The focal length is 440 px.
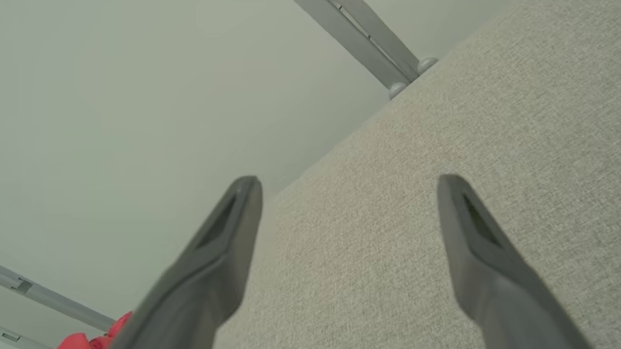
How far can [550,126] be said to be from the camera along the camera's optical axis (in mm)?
243

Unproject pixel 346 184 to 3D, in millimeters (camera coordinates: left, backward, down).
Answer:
(-32, -387, 9)

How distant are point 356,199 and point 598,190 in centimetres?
18.3

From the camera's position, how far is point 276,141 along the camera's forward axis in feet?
2.676

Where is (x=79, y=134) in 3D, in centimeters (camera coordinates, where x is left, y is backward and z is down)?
(41.9, -82.3, -7.3)

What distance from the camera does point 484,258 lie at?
80 mm

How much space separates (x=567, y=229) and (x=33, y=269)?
3.823ft

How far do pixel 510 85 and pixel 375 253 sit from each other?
0.146 meters

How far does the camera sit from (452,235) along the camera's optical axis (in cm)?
9.2

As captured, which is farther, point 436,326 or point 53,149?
point 53,149

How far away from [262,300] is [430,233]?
17.2cm

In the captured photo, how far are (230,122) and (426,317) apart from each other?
0.620m

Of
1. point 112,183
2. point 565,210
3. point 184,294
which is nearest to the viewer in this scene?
point 184,294

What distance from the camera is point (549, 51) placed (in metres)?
0.283

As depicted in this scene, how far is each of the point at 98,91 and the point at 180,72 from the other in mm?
151

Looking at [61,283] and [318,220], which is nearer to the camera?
[318,220]

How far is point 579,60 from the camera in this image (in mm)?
256

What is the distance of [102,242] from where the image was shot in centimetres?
99.5

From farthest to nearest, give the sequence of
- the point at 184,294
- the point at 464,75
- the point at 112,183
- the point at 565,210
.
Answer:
1. the point at 112,183
2. the point at 464,75
3. the point at 565,210
4. the point at 184,294

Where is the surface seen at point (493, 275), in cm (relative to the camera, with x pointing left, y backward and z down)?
(-3.2, -7.7, 1.8)

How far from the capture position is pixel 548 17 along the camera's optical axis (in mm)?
309

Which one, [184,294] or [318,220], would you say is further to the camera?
[318,220]

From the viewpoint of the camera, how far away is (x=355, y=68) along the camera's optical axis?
2.370ft
